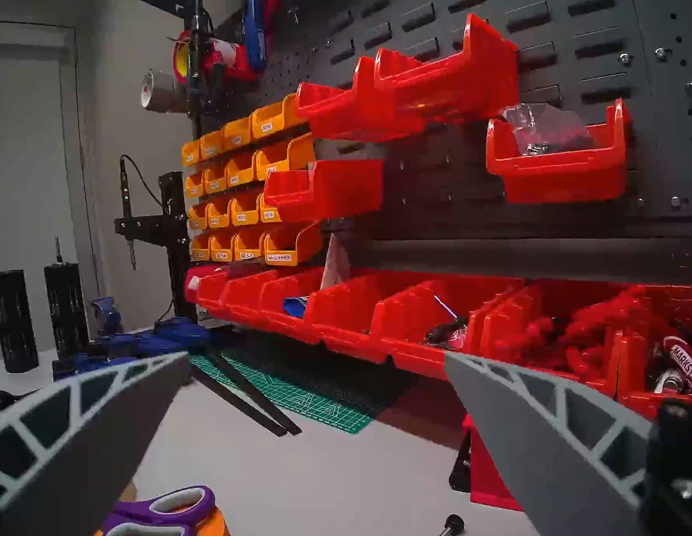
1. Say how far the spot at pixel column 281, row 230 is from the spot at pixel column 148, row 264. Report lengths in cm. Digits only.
123.8
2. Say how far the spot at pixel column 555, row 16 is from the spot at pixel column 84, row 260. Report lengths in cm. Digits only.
246.0
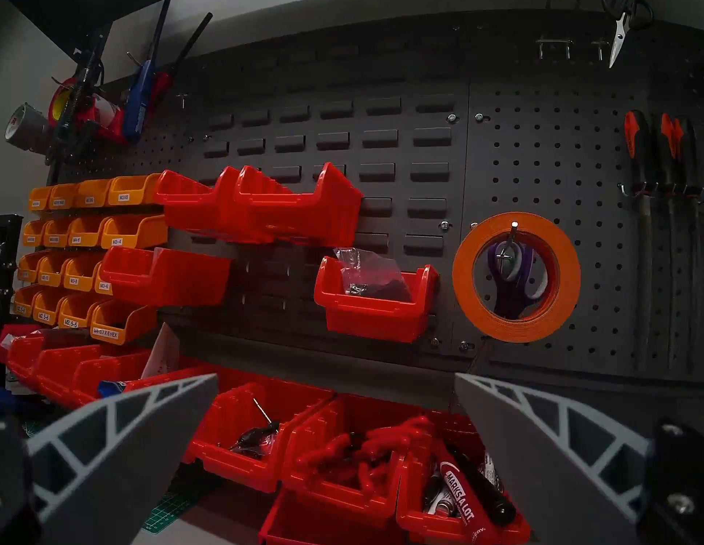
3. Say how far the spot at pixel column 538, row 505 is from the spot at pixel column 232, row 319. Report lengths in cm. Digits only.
53.0
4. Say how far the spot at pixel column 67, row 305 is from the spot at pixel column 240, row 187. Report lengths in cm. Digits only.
48.0
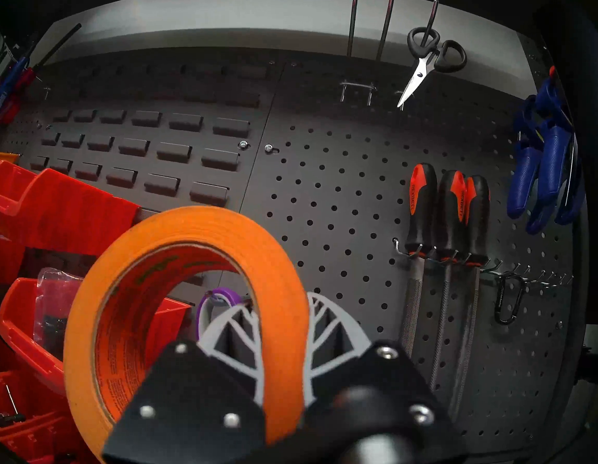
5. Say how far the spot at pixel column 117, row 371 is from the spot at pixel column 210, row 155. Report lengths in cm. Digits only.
29.0
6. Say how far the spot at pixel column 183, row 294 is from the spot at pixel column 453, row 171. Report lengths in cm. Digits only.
35.2
